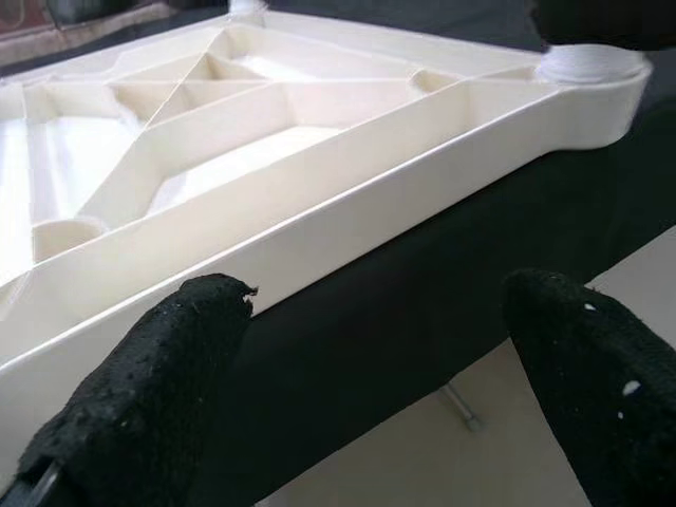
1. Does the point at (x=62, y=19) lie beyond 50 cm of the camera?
yes
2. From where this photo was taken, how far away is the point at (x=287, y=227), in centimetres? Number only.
15.5
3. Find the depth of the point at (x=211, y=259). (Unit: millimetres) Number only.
146
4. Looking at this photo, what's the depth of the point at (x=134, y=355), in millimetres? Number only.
65
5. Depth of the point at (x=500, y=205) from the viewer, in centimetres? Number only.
20.2
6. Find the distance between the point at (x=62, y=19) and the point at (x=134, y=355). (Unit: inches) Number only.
43.8
